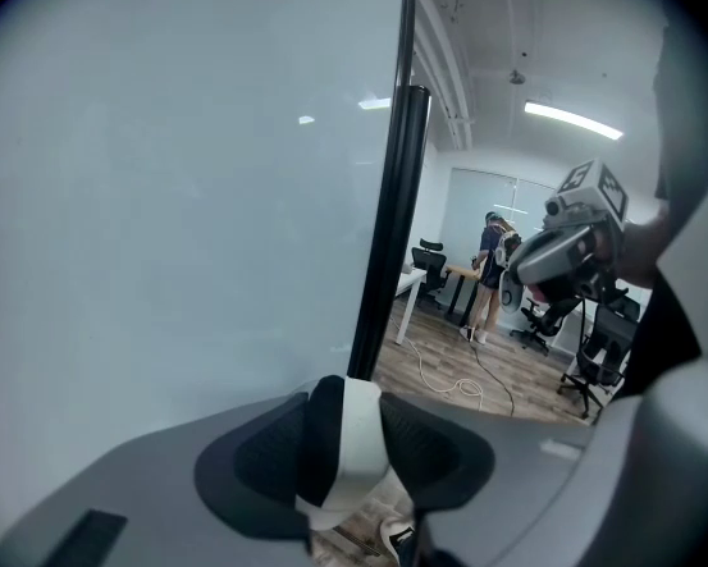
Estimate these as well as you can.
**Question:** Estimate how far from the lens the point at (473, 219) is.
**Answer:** I'd estimate 281.8 cm.

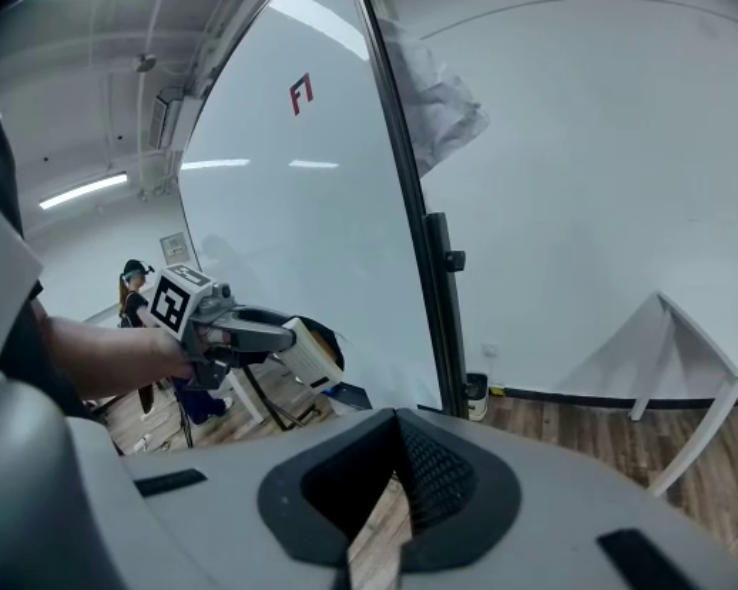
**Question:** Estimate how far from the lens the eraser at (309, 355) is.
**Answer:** I'd estimate 27.2 cm.

